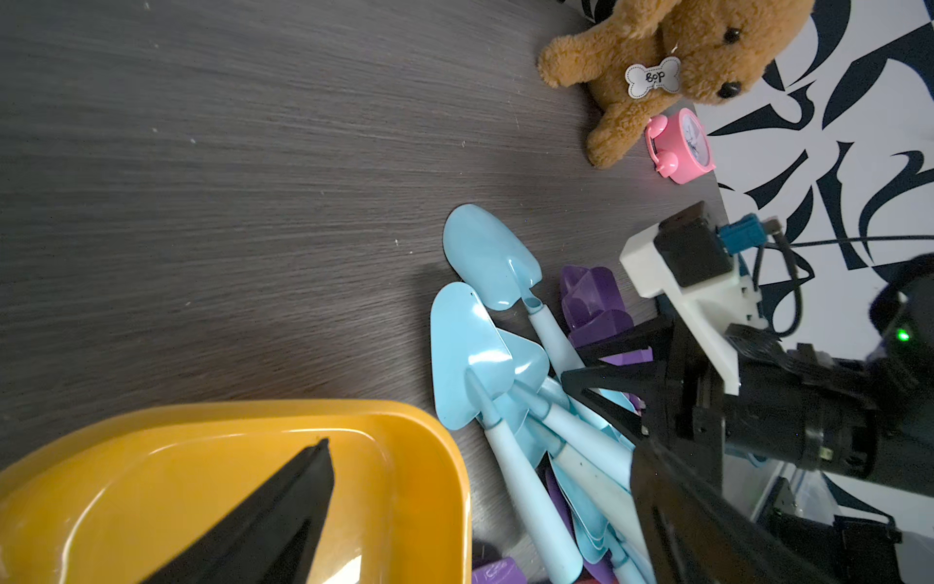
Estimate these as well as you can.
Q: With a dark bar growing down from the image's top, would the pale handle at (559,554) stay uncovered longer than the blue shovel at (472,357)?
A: yes
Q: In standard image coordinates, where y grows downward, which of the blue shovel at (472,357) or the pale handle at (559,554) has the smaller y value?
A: the blue shovel
